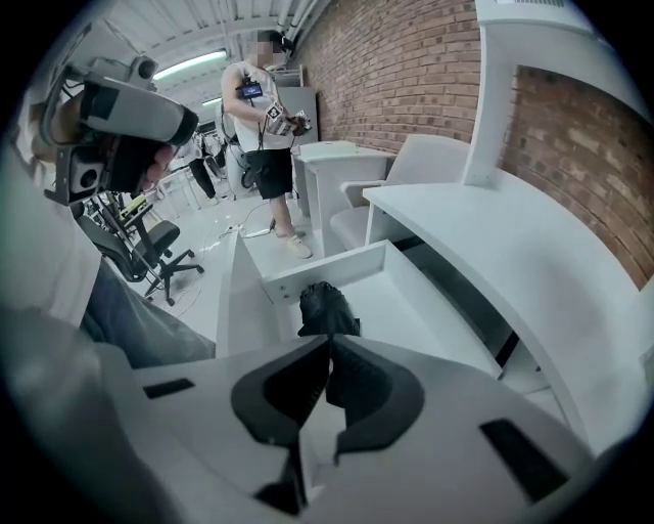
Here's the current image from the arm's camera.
A string stretched from pixel 254,200 to pixel 271,227 would measure 103 cm.
Seen from the camera, pixel 361,213 lies at a depth of 86 cm.
Between pixel 344,278 and pixel 441,153, the one that comes first in depth is pixel 344,278.
As far as I can tell, pixel 419,221 is 19 cm from the camera.
The camera sees pixel 254,200 at a depth of 223 cm.
The camera sees pixel 381,287 at a depth of 35 cm.
Pixel 271,227 sits 160 cm from the camera.
